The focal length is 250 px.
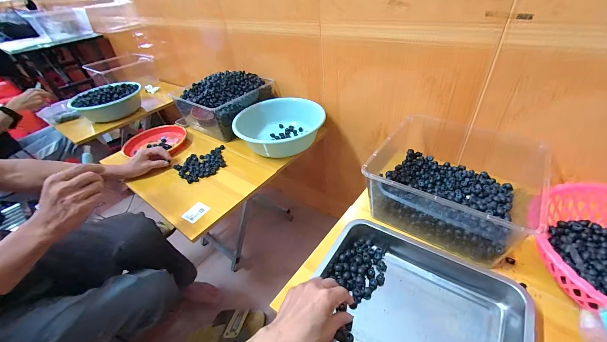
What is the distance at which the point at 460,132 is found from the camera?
2.194 ft

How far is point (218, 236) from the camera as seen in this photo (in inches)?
47.47

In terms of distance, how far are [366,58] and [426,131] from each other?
10.58 inches

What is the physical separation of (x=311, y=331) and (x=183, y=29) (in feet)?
4.837

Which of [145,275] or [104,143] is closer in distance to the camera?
[145,275]

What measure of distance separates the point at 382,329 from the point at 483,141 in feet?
1.694

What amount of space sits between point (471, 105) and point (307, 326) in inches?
24.25

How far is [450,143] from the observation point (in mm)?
696

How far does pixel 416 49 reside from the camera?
0.638 metres

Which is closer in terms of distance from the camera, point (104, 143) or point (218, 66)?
point (218, 66)

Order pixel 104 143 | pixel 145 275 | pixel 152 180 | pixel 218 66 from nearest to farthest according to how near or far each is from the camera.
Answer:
1. pixel 145 275
2. pixel 152 180
3. pixel 218 66
4. pixel 104 143

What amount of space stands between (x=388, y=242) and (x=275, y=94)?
2.404 feet

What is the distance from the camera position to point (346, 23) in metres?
0.705

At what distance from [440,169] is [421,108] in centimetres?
17.4

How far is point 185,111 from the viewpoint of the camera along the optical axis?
1.043 metres

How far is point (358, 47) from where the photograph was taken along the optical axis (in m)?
0.719

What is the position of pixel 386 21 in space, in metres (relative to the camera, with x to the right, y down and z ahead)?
(0.209, -0.373, 0.639)

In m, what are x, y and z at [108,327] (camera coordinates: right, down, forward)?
(-0.448, 0.359, 0.585)

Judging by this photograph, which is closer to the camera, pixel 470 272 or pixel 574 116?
pixel 470 272

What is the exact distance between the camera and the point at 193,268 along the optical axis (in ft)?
2.852

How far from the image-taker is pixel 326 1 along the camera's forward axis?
71.3 cm

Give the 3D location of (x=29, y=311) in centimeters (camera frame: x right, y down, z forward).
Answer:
(-60.9, 31.1, 56.6)

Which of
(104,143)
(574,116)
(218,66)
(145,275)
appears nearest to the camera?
(574,116)
